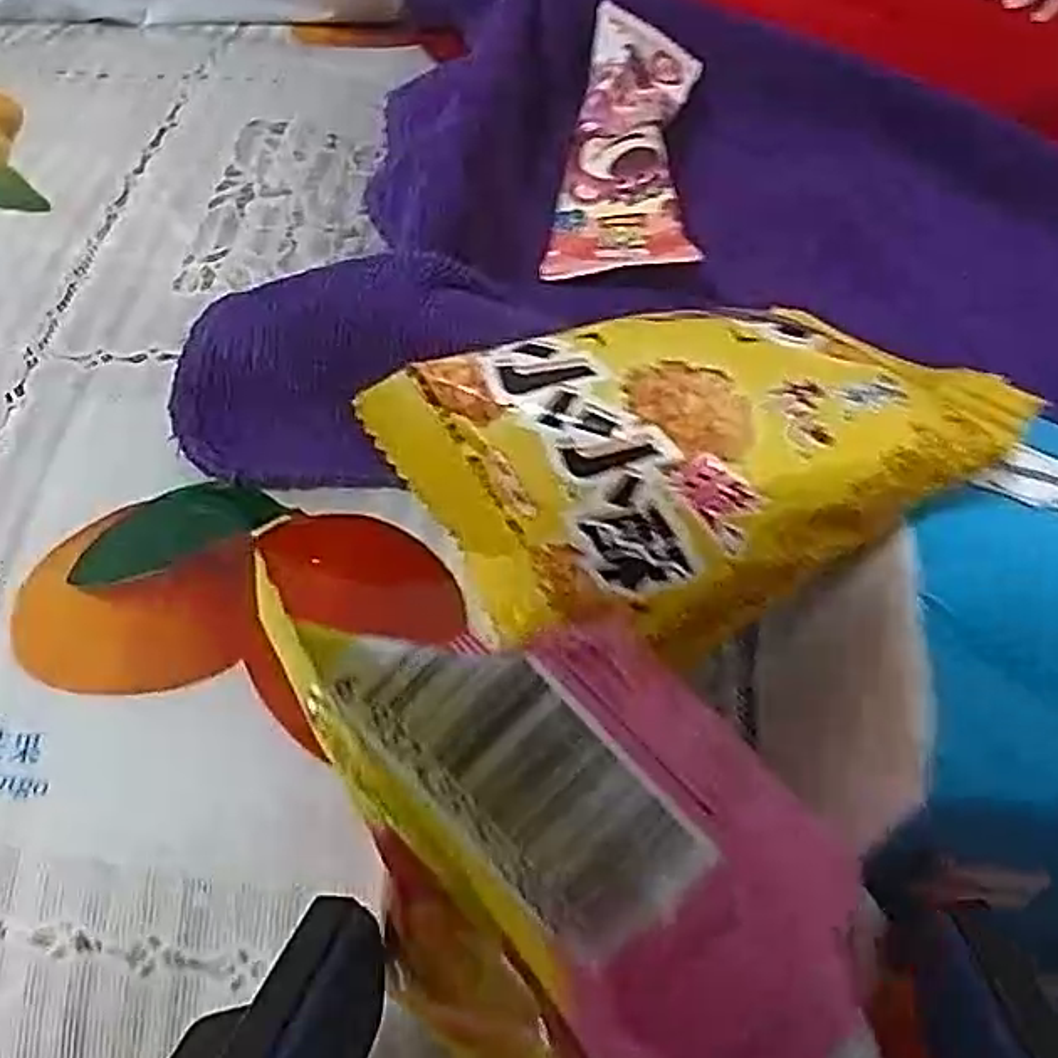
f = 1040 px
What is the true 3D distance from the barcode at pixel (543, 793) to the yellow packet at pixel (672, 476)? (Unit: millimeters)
59mm

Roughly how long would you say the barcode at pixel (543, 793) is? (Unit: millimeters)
35mm

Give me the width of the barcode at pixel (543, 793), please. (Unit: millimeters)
15mm

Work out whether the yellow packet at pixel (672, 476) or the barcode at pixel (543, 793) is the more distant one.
the yellow packet

